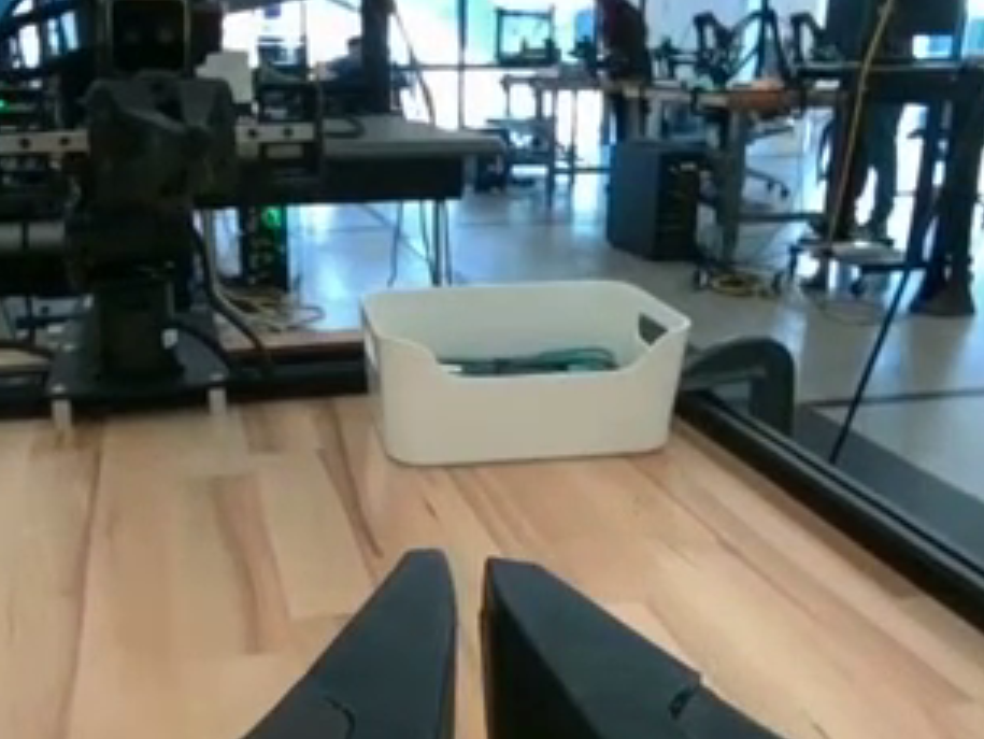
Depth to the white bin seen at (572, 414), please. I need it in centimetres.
64 cm.
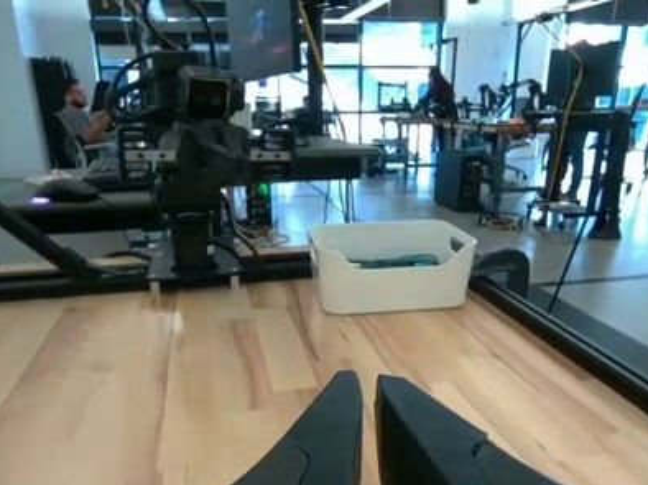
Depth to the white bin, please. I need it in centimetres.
64 cm.
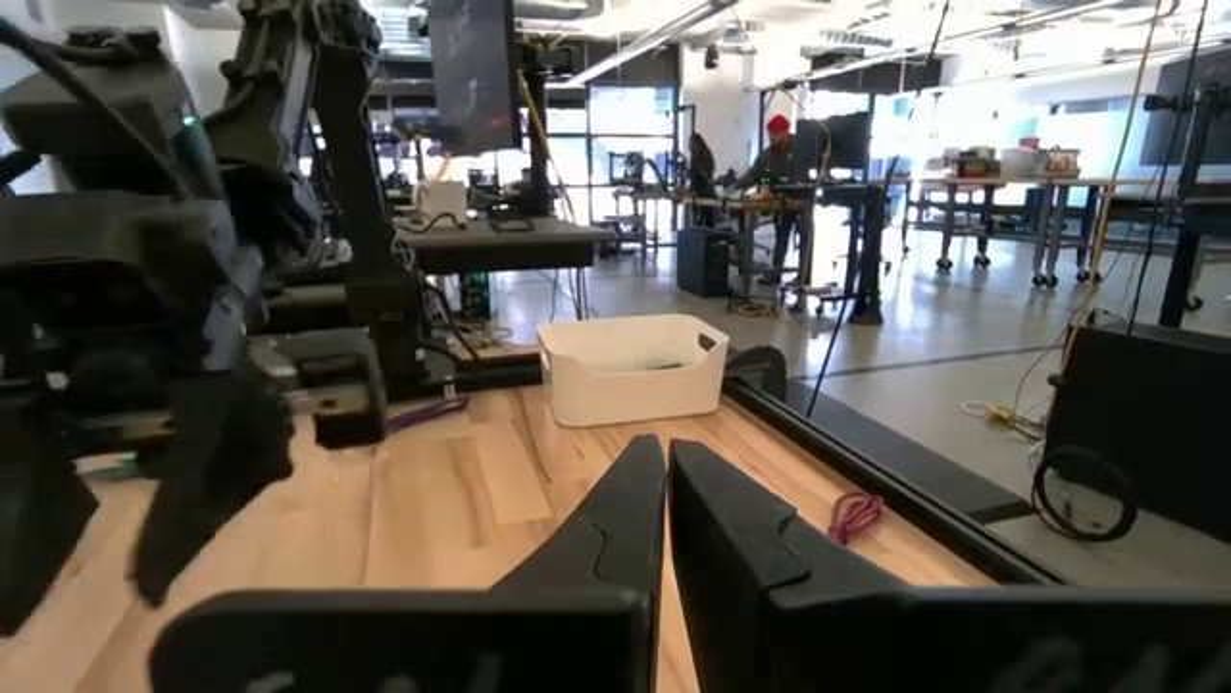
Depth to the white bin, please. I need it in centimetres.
64 cm.
